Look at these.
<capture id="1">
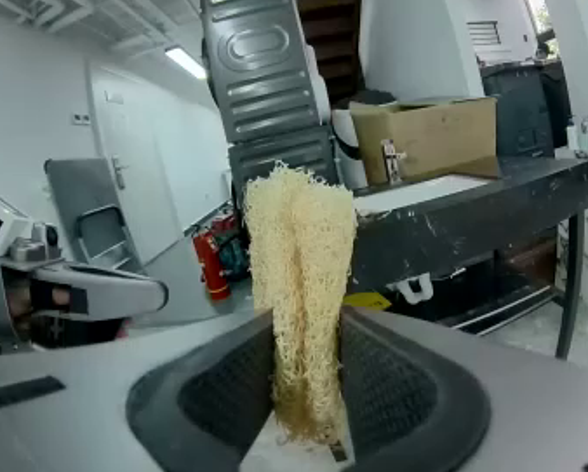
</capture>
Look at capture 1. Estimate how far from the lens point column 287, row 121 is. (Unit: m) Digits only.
1.18

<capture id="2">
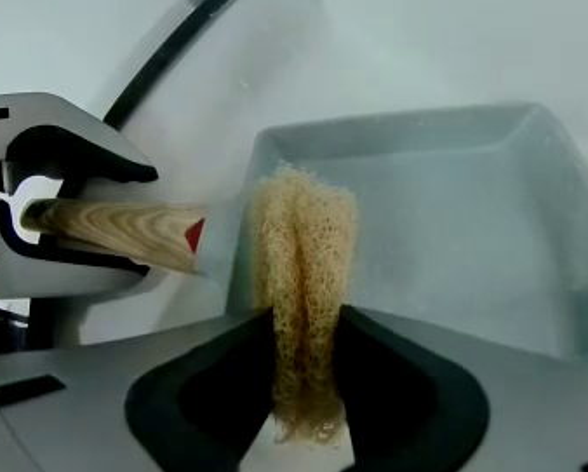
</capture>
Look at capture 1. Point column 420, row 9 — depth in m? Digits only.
1.14

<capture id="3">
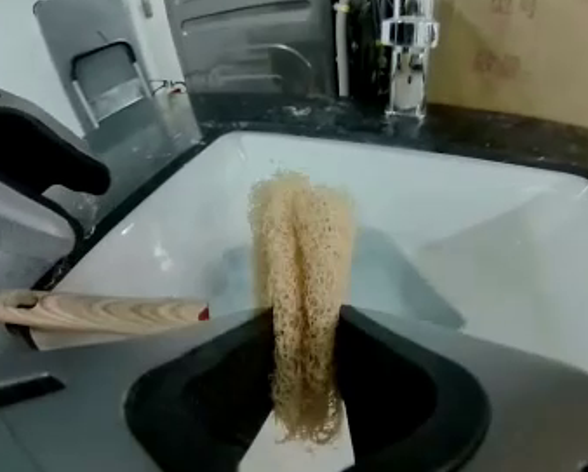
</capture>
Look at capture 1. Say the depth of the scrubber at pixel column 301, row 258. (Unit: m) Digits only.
0.10

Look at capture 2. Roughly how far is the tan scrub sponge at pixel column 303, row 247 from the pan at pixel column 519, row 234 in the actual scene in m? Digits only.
0.13

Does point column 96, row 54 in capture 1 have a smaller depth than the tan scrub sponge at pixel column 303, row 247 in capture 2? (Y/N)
N

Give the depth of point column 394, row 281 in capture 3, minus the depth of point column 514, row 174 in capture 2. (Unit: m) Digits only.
0.16

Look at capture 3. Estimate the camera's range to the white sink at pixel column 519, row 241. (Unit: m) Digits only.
0.23

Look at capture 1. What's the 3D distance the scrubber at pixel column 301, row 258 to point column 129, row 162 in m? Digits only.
3.11

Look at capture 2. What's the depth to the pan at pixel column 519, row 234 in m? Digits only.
0.12

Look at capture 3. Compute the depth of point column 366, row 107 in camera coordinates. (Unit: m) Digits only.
0.30

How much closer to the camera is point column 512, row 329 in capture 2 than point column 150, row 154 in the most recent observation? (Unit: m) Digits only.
0.18

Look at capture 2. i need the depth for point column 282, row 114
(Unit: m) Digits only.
0.20

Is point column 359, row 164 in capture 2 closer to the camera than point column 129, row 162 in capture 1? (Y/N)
Y

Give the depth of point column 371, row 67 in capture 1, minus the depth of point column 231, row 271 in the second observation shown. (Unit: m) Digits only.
2.15

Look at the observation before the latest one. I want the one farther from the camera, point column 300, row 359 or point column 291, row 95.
point column 291, row 95

